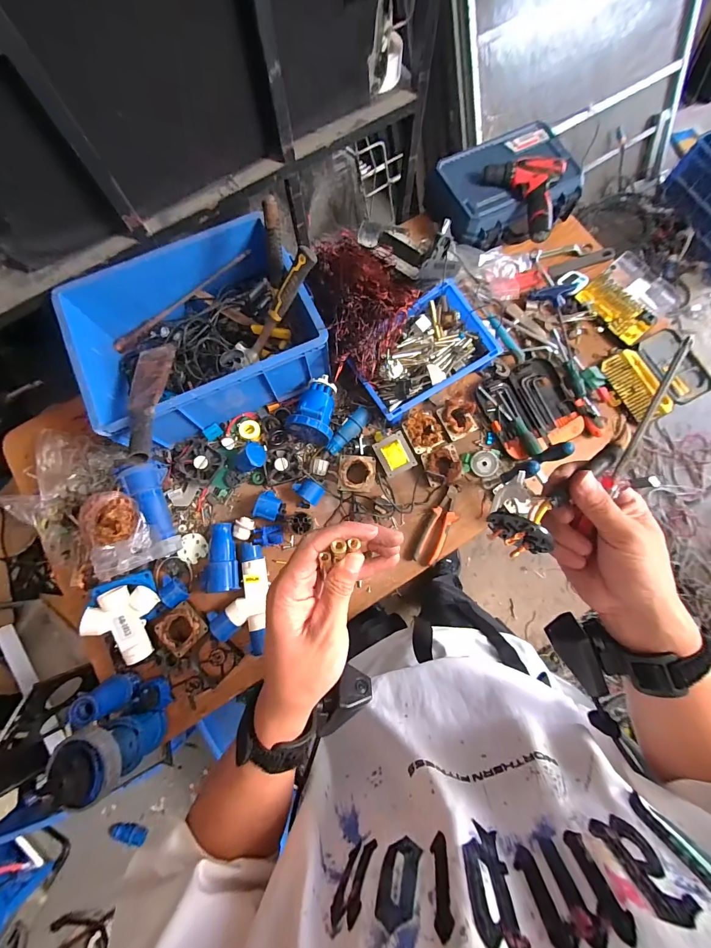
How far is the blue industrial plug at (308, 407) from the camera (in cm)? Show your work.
Edges: (332, 383), (301, 440)
Physical size across the line of sight ≈ 14.9 cm
Size in pixels = √((332 − 301)² + (440 − 383)²) = 65 px
Focal length ≈ 350 px
Depth = focal length × physical size ÷ size in pixels = 350 × 14.9 ÷ 65 = 80.2 cm
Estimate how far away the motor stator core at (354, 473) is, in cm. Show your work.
Edges: (357, 455), (357, 493)
Physical size across the line of sight ≈ 8.5 cm
Size in pixels = 493 − 455 = 38 px
Depth = focal length × physical size ÷ size in pixels = 350 × 8.5 ÷ 38 = 78.3 cm
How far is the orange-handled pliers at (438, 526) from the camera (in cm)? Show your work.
Edges: (456, 488), (419, 565)
Physical size across the line of sight ≈ 19.1 cm
Size in pixels = √((456 − 419)² + (565 − 488)²) = 85 px
Depth = focal length × physical size ÷ size in pixels = 350 × 19.1 ÷ 85 = 78.6 cm
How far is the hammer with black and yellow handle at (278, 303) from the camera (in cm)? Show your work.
Edges: (314, 252), (233, 369)
Physical size across the line of sight ≈ 30.2 cm
Size in pixels = √((314 − 233)² + (369 − 252)²) = 142 px
Depth = focal length × physical size ÷ size in pixels = 350 × 30.2 ÷ 142 = 74.4 cm
